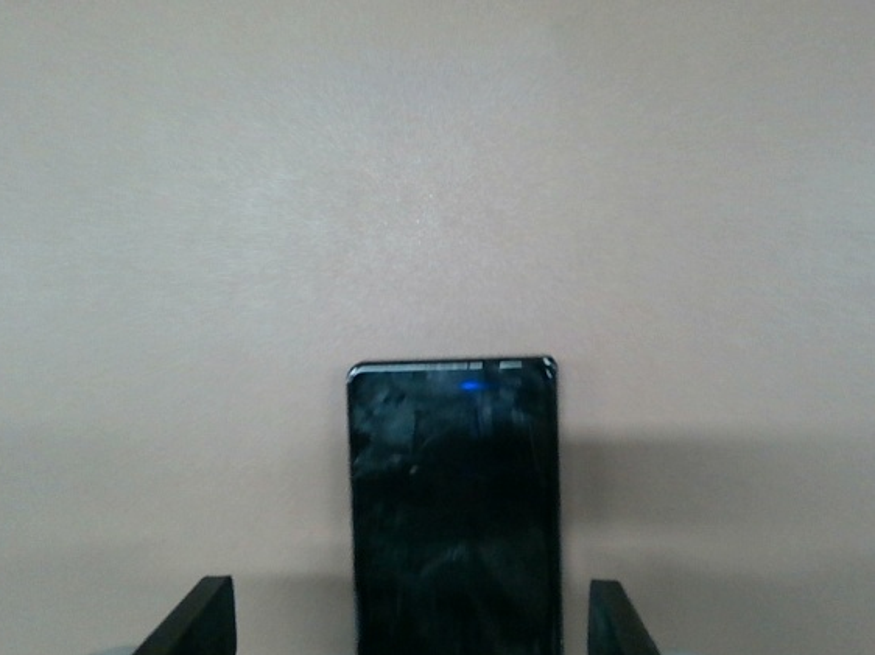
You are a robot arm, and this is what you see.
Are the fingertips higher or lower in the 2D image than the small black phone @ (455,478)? lower
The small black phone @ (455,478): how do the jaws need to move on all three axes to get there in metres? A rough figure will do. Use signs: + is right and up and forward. +0.01, +0.02, +0.04
